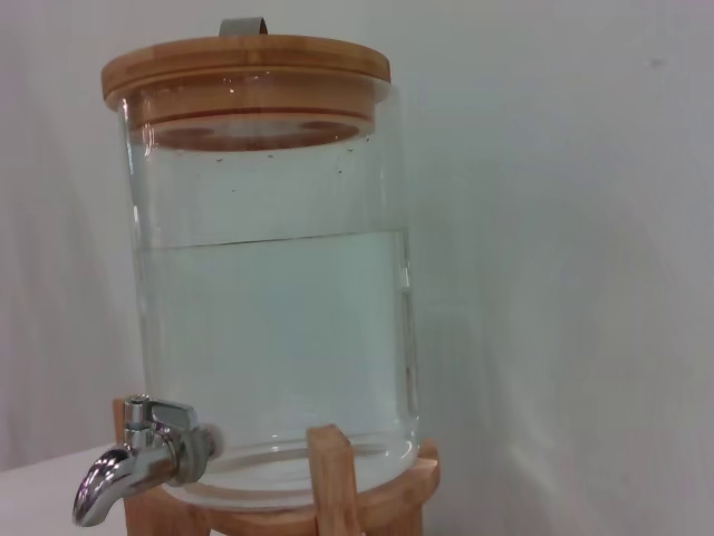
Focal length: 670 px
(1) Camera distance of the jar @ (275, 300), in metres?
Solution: 0.323 metres
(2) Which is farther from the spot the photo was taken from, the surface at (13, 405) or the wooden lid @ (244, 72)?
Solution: the surface at (13, 405)
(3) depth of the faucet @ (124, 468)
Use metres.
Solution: 0.309 metres
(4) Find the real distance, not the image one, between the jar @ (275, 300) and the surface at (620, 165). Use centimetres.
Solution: 20.8 centimetres
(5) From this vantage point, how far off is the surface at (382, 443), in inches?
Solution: 13.6 inches
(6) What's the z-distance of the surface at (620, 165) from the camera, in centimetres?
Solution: 38.0 centimetres
